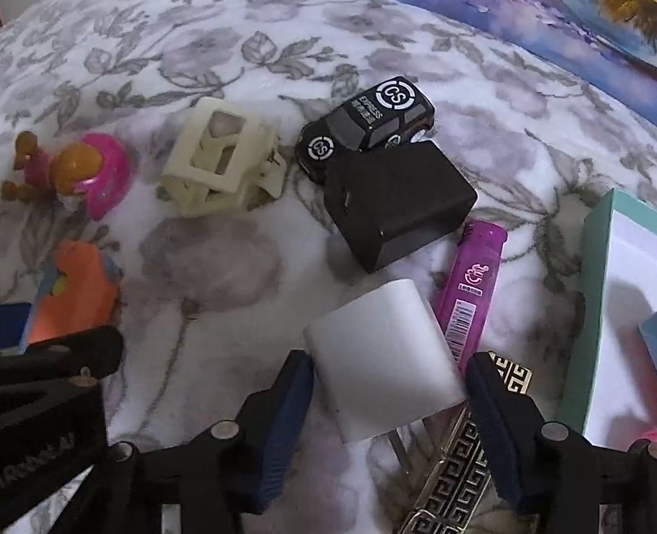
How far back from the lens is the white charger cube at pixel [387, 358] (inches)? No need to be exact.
About 4 inches.
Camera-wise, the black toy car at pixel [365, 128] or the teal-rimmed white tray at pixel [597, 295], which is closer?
Should be the teal-rimmed white tray.
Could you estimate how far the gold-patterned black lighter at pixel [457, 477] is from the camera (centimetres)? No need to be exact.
Looks like 10 centimetres.
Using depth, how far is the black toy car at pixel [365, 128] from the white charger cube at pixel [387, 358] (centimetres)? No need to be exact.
approx 10 centimetres
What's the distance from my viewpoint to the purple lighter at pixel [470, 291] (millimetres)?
140 millimetres from the camera.
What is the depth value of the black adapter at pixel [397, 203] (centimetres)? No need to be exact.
The depth is 14 centimetres.
